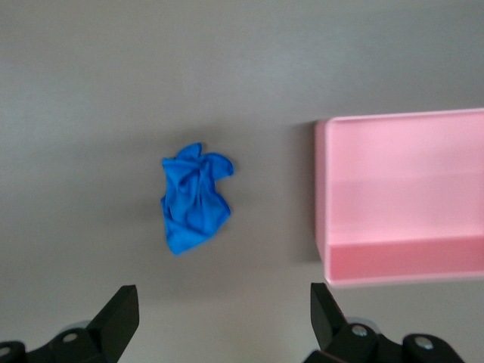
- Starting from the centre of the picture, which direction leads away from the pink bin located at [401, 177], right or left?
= left
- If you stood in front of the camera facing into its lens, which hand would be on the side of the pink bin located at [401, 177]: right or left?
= left
